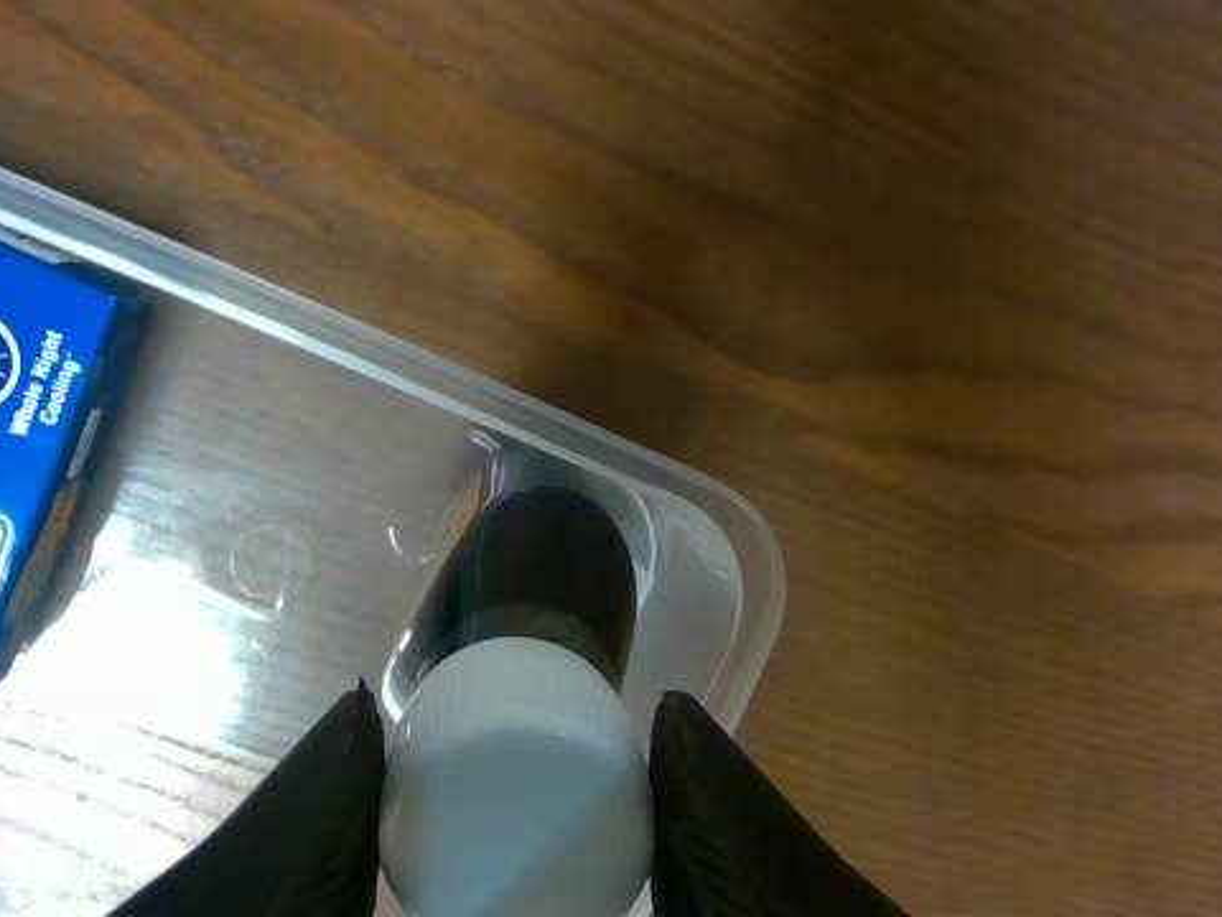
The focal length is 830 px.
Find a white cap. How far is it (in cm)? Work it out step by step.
Position in the image: (515, 829)
Edges: (388, 776), (645, 776)
Size in pixels = 645 - 388 = 257 px
True size ≈ 2.6 cm
Distance from the camera = focal length × true size / size in pixels = 830 × 2.6 / 257 = 8.4 cm
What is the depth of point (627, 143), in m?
0.208
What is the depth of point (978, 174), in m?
0.225
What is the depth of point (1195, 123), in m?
0.233
